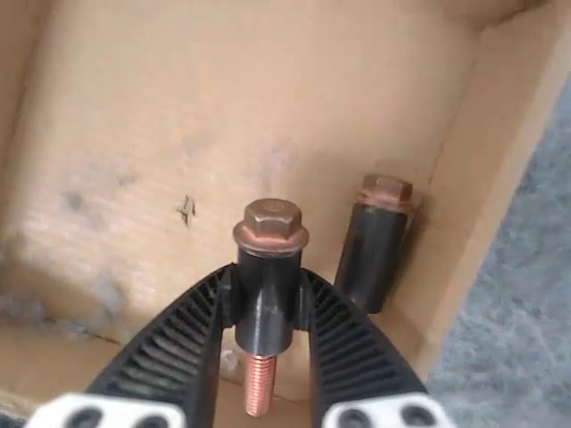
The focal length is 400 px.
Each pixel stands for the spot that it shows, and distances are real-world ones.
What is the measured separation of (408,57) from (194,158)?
0.083m

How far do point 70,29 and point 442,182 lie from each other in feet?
0.457

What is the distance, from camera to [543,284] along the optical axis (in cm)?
14.9

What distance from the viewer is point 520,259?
14.6 cm

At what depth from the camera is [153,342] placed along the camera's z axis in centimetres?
9.4

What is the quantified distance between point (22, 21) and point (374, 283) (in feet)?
0.494

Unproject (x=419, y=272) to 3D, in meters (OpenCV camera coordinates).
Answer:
(0.042, 0.019, 0.136)

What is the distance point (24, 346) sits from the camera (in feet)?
0.483

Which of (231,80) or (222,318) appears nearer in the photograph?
(222,318)

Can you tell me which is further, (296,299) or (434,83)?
(434,83)

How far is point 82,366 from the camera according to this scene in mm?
147

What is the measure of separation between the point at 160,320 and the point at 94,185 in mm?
74

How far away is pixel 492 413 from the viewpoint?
0.156 metres

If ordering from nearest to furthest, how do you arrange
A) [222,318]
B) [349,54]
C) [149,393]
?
[149,393]
[222,318]
[349,54]

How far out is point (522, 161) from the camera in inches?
4.28

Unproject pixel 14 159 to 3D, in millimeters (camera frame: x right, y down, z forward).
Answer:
(-104, -21, 150)

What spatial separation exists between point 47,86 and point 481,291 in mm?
173

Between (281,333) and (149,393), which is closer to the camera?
(149,393)

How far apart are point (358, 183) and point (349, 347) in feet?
0.227

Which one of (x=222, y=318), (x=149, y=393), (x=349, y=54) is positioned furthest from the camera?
(x=349, y=54)

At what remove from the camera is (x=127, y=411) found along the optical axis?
0.246ft

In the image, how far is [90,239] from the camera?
15.4cm

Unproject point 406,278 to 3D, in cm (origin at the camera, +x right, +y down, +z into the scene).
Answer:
(4.0, 2.3, 14.4)
